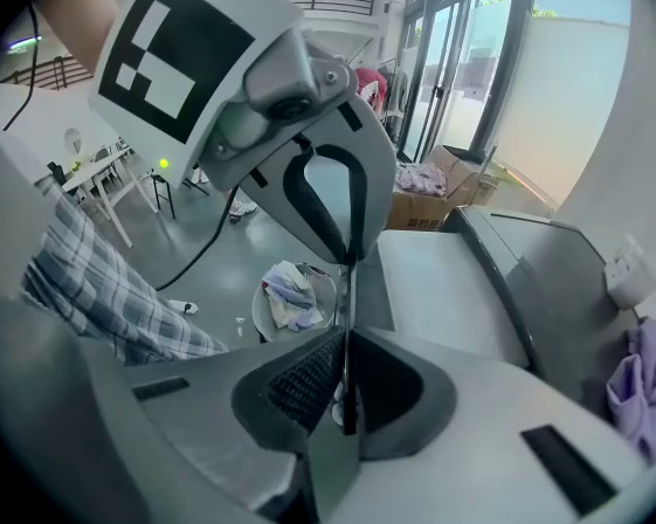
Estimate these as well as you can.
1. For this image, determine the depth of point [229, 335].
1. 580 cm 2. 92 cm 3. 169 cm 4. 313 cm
2. 92 cm
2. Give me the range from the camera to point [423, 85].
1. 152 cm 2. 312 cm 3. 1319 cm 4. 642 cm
1. 152 cm
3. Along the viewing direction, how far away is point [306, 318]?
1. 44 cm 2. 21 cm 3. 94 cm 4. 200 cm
3. 94 cm
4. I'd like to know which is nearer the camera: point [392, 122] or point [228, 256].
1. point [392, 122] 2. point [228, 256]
2. point [228, 256]
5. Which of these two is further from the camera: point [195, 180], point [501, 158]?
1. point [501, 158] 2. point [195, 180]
2. point [195, 180]
